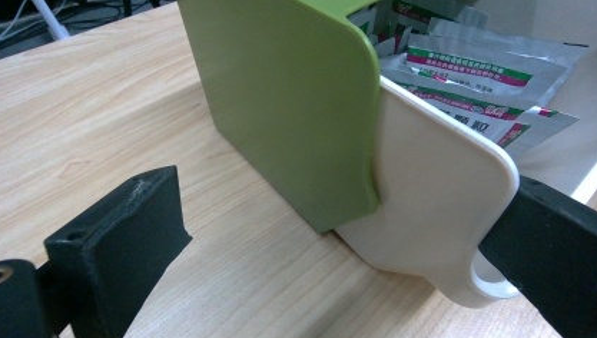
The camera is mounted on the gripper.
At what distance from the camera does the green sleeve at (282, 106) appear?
0.136 meters
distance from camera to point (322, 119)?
0.116 meters
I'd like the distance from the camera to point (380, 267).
0.162 meters
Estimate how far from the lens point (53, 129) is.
0.245 meters
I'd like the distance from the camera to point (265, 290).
0.167 meters
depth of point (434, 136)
0.074 meters
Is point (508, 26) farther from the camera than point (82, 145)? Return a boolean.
False
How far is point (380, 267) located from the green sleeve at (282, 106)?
0.096 meters
